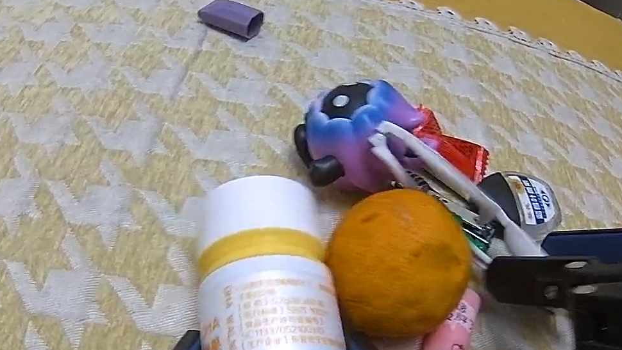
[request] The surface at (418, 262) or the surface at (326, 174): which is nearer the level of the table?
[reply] the surface at (326, 174)
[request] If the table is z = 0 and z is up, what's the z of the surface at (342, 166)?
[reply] 2.5 cm
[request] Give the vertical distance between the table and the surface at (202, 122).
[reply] 0.0 cm
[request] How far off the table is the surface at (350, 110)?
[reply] 4.1 cm
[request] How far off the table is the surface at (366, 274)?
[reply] 4.0 cm
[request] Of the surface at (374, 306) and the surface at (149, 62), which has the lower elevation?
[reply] the surface at (149, 62)
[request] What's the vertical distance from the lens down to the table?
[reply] 16.7 cm
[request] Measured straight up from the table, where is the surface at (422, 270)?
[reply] 4.6 cm
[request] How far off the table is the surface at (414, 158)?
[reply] 4.2 cm
